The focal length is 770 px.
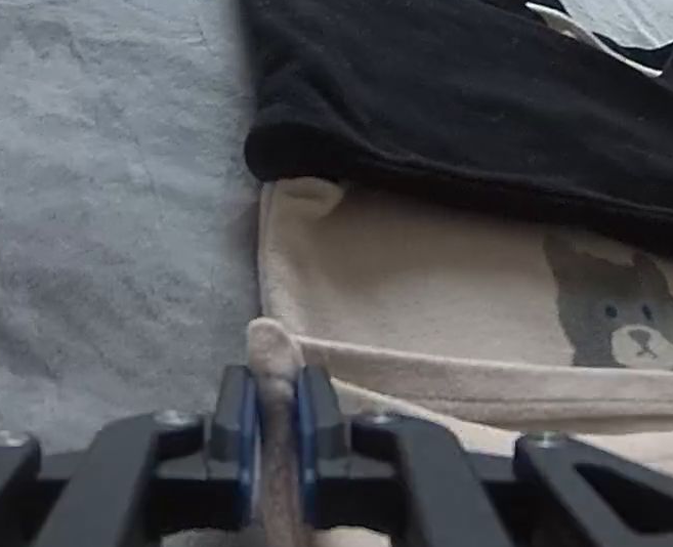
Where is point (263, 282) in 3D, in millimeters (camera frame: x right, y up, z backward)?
(-19, -2, -204)

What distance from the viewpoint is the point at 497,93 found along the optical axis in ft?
0.97

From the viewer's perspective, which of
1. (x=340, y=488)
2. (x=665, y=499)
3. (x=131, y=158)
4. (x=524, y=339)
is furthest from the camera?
(x=524, y=339)

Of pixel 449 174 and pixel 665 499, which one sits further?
pixel 449 174

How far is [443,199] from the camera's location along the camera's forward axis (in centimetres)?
25.2

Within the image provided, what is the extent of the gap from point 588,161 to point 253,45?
0.14m

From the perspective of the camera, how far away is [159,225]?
0.20m

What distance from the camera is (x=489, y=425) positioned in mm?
194

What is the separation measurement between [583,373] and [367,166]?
9.0cm

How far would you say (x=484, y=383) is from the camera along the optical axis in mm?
199

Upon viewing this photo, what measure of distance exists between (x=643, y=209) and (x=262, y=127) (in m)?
0.16

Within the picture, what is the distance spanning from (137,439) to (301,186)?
0.438 ft

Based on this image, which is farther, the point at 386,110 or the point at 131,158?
the point at 386,110

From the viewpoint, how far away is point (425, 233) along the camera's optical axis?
0.794ft

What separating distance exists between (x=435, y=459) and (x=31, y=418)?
0.333 ft

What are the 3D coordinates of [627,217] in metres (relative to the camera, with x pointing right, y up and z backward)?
(0.115, 0.020, -0.287)

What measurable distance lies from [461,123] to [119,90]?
121 mm

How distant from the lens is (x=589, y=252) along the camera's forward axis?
276 mm

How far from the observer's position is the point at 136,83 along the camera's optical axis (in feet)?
0.76

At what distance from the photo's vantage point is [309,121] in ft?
0.72

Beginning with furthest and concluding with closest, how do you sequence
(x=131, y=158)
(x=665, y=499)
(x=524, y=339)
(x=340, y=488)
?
(x=524, y=339)
(x=131, y=158)
(x=340, y=488)
(x=665, y=499)

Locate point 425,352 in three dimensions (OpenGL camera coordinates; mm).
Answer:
(25, -22, -215)
